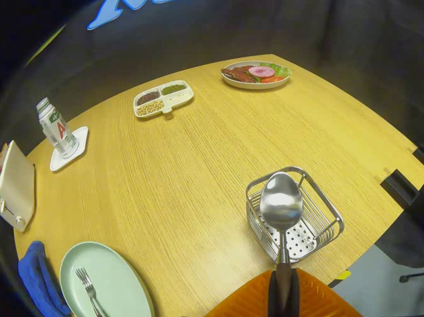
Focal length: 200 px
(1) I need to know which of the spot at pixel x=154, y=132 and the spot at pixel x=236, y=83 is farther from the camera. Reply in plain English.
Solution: The spot at pixel x=236, y=83 sits farther back.
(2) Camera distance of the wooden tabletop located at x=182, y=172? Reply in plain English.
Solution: Close to 13.9 inches.
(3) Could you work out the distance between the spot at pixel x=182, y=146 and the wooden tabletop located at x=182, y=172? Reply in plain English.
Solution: Roughly 2.8 inches.
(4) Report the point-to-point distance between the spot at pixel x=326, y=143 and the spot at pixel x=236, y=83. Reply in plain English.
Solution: Best guess: 12.1 inches.
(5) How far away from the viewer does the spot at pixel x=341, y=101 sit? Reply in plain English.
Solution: 18.9 inches from the camera.
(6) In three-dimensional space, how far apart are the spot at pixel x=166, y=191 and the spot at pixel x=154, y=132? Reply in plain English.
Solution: Roughly 7.0 inches.
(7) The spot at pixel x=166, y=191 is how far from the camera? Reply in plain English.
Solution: 12.9 inches or so.
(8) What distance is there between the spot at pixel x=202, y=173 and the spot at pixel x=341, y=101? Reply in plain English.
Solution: Somewhere around 18.0 inches.
